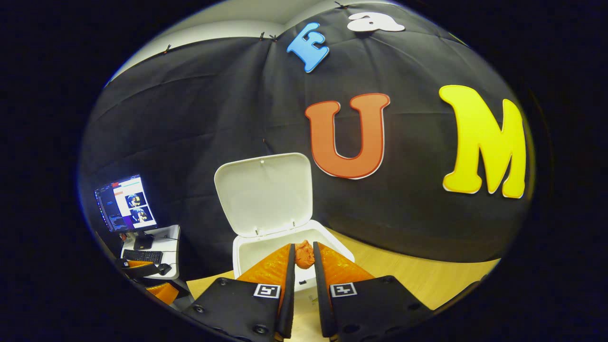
Q1. Estimate the camera's range to point (355, 231). Measure in cm. A rough figure will do. Number only.
A1. 51

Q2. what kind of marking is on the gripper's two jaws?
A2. each one has a small square black and white tag, like a printed code.

Q3. is point (328, 96) behind point (242, 242) depth-wise
Reply YES or NO.
A3. YES

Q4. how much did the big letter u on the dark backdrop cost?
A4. i can't tell what it cost from a photo.

Q5. Depth-wise, the spot at (304, 255) or point (246, 134): which comes first?
A5. spot at (304, 255)

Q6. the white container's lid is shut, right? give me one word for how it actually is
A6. open

Q7. Say how far the spot at (304, 255) is from point (246, 134). Measure in cm. A rough figure will do. Number only.
A7. 66

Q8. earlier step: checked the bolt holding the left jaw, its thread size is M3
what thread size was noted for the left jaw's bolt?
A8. it was M3

